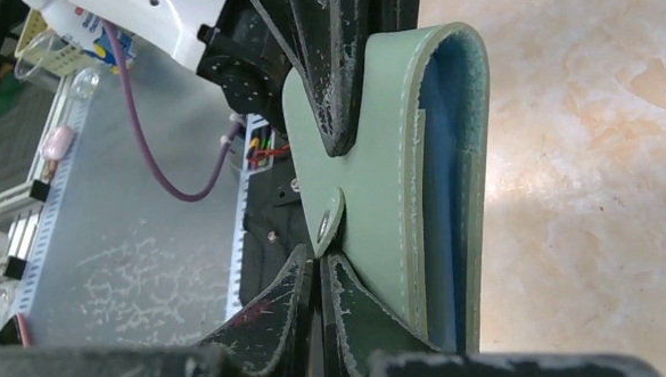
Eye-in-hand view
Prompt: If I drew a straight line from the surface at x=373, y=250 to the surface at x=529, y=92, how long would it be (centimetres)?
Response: My estimate is 32.9cm.

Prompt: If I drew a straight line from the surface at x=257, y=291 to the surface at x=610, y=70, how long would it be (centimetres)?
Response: My estimate is 33.8cm.

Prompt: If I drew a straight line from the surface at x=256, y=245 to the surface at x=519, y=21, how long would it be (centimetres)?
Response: My estimate is 31.0cm.

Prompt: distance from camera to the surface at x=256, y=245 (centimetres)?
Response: 46.7cm.

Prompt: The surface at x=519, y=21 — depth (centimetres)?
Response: About 42.4cm.

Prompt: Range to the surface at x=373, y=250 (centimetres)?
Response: 11.1cm from the camera.

